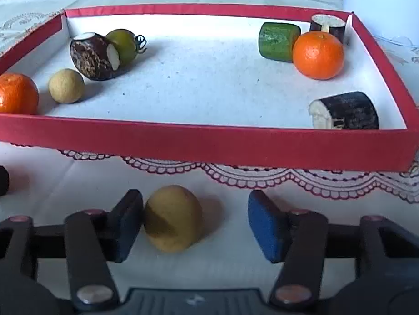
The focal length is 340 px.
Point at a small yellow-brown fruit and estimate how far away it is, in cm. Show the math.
Position in the image: (173, 218)
Edge pixels: (173, 185), (173, 253)
Span in the image = 253 - 185 = 68 px
Real span: about 3.2 cm
Depth = focal length * real span / span in the image = 340 * 3.2 / 68 = 16.0 cm
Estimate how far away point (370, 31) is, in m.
0.357
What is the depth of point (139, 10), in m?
0.350
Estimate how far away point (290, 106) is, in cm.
24.0
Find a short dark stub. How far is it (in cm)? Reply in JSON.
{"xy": [328, 25], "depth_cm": 27.5}
